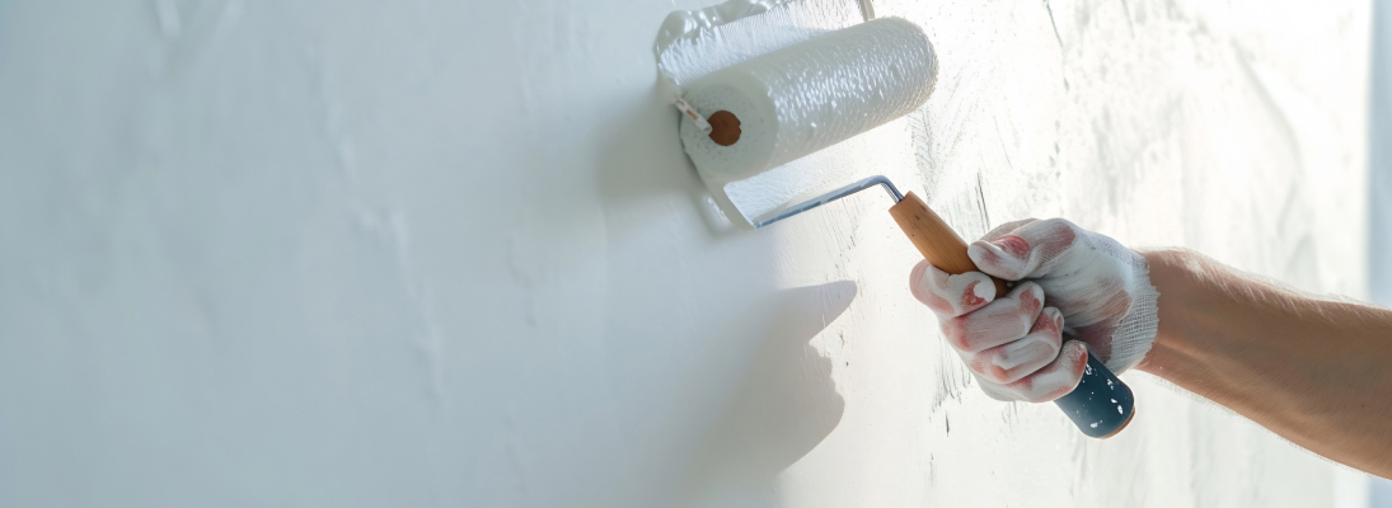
the wooden handle seen at (960, 262) longest visible dimension	140 mm
distance from camera to the wooden handle seen at (960, 262)	460 mm
real distance the paint roller seen at (825, 117) to the wooden handle seen at (960, 262)	90 mm
